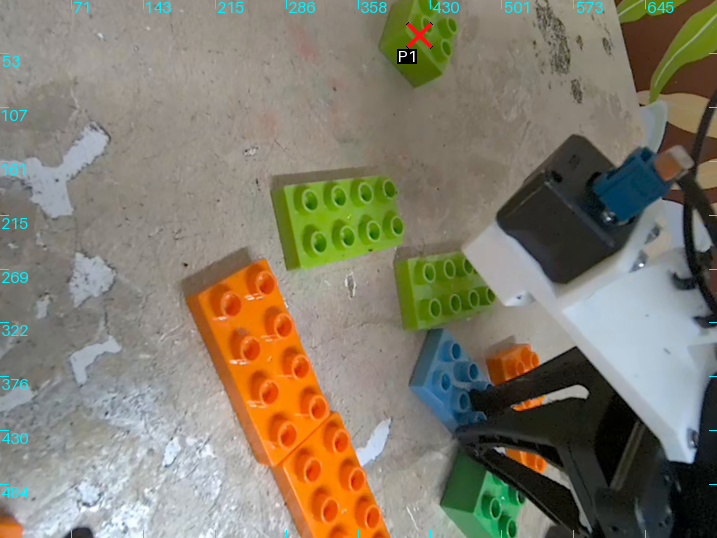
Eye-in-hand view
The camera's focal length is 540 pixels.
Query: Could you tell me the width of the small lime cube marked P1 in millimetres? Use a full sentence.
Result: To fit around the small lime cube marked P1, the fingers should spread 40 mm.
